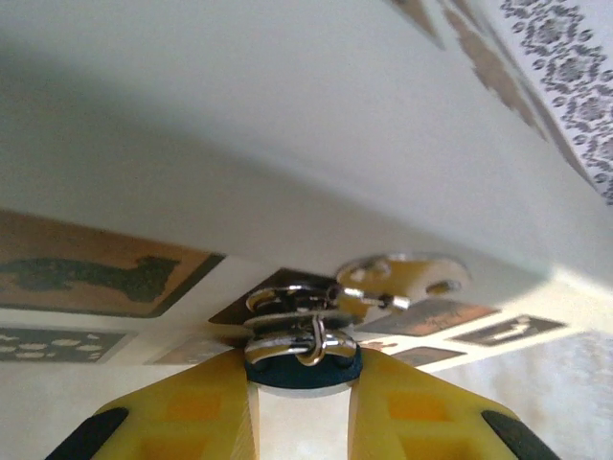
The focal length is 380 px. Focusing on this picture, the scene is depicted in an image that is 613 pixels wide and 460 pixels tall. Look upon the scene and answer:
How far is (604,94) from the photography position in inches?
19.07

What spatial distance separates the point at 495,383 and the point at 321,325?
0.707 ft

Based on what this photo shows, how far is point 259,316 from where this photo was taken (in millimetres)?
72

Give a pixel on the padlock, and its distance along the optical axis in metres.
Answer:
[287,374], 0.076 metres

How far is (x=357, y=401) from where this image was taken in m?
0.074

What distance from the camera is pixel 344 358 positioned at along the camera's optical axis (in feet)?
0.257

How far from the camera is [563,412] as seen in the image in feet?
0.929

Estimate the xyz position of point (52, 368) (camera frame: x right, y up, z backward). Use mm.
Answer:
(-66, -36, -99)

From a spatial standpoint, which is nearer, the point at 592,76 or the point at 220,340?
the point at 220,340

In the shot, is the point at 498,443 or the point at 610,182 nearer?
the point at 498,443

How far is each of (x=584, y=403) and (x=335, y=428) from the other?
286 mm

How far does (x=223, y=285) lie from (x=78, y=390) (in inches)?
2.79

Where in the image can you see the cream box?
(287,144)

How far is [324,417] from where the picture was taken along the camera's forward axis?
148mm

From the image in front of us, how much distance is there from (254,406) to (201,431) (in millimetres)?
30

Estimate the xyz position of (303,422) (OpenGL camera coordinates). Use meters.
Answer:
(0.001, -0.071, -0.141)

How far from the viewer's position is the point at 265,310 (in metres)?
0.072

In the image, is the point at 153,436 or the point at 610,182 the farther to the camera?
the point at 610,182

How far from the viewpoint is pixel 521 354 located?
27.3cm
